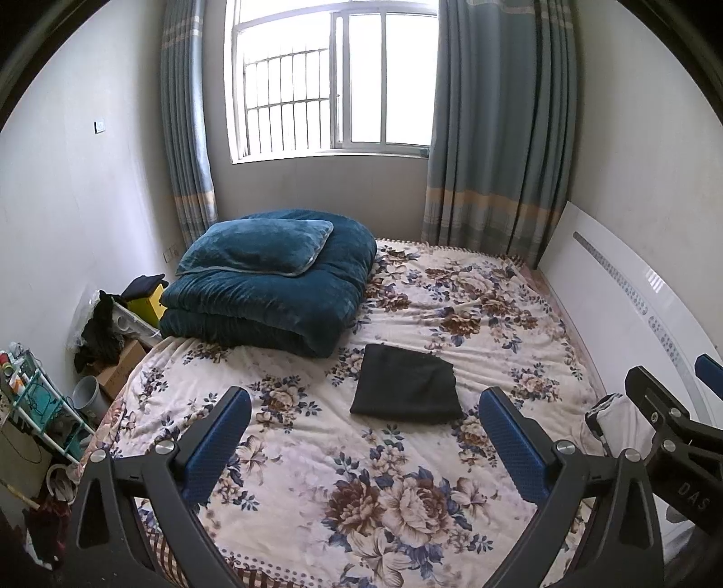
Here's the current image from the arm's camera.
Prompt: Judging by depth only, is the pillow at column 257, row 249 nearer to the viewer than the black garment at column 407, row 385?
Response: nope

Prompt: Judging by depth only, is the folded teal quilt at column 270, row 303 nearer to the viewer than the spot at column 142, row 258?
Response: yep

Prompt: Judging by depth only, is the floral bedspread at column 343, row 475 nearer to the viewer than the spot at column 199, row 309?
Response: yep

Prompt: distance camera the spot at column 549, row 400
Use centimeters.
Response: Estimated at 71.3 cm.

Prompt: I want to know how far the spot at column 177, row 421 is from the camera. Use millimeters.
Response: It's roughly 635 mm from the lens.

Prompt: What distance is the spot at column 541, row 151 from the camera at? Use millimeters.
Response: It's 1117 mm away.

